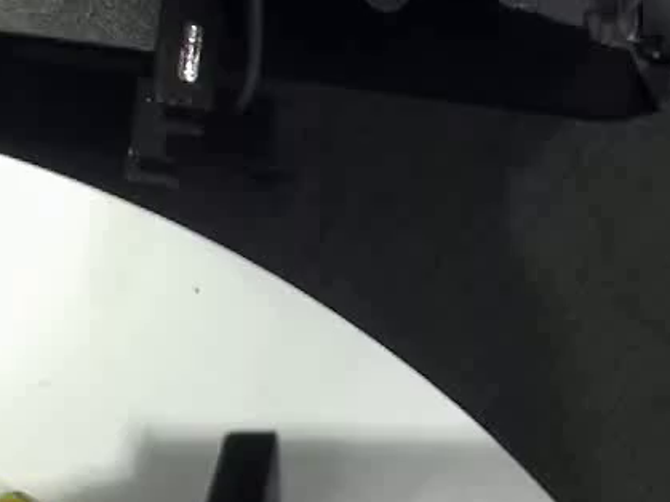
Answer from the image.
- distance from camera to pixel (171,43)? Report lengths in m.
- Close to 0.41 meters.
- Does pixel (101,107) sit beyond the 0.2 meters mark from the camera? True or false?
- True
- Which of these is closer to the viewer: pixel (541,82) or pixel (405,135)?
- Pixel (541,82).
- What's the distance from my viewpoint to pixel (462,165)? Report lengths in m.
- 1.29 meters.
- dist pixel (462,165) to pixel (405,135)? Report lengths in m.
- Estimated: 0.07 meters.
